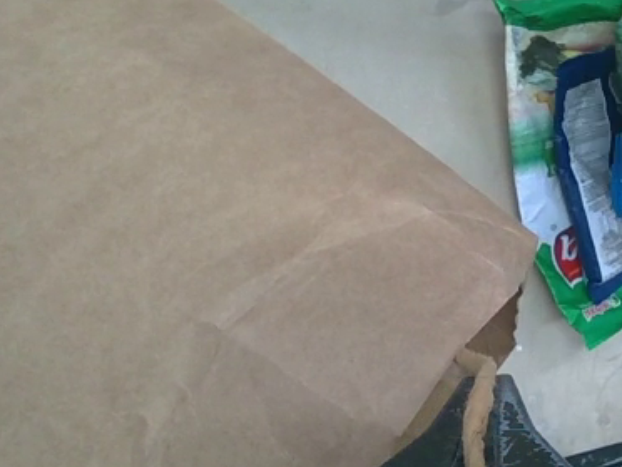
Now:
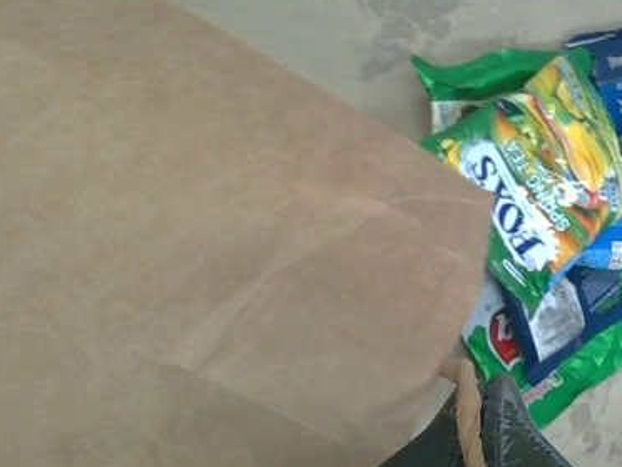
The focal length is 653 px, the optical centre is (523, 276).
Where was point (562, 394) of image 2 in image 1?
[620, 314]
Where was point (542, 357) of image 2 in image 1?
[605, 277]
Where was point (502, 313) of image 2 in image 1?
[566, 234]
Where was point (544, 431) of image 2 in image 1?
[600, 352]
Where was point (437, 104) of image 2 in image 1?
[510, 28]
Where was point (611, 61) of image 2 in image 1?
out of view
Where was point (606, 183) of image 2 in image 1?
out of view
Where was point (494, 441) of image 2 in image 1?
on the gripper
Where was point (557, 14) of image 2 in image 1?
out of view
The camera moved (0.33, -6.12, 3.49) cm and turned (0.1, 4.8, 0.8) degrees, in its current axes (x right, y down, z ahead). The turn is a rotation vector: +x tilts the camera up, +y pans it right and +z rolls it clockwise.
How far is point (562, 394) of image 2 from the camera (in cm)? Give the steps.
Match in image 1: (620, 314)
Lens distortion: small
With the camera's turn undone = (620, 314) rotated by (-0.1, -4.8, -0.8) degrees = (565, 314)
Shift in y = 314 − 394 = -80 px
Pixels from centre = 314 − 276 = 38 px
Depth = (focal length × move down − pixels from centre × move ahead) ÷ shift = (653 × (-6.12) − 38 × 3.49) ÷ (-80) = (-3996.36 − 132.62) ÷ (-80) = -4128.98 ÷ (-80) = 51.6 cm
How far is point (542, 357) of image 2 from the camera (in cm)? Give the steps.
Match in image 1: (605, 277)
Lens distortion: small
With the camera's turn undone = (605, 277) rotated by (-0.1, -4.8, -0.8) degrees = (550, 277)
Shift in y = 277 − 357 = -80 px
Pixels from centre = 277 − 276 = 1 px
Depth = (focal length × move down − pixels from centre × move ahead) ÷ shift = (653 × (-6.12) − 1 × 3.49) ÷ (-80) = (-3996.36 − 3.49) ÷ (-80) = -3999.85 ÷ (-80) = 50.0 cm
